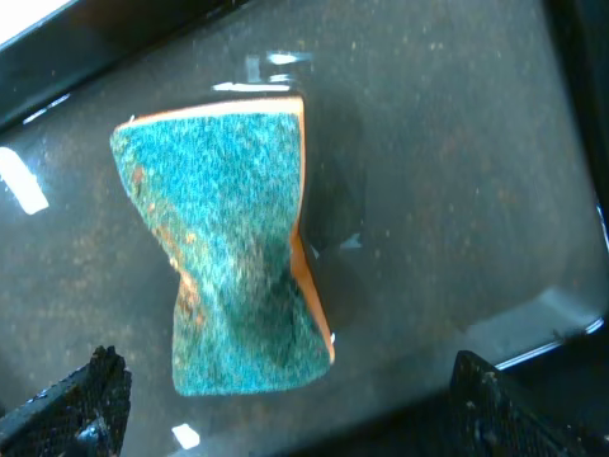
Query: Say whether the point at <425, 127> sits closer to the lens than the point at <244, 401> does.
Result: Yes
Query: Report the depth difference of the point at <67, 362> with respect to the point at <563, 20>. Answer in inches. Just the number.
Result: 1.4
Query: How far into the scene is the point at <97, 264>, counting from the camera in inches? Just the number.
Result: 6.1
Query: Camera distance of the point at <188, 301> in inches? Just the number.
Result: 5.1
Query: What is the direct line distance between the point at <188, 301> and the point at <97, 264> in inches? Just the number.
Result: 2.0
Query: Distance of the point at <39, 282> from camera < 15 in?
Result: Yes
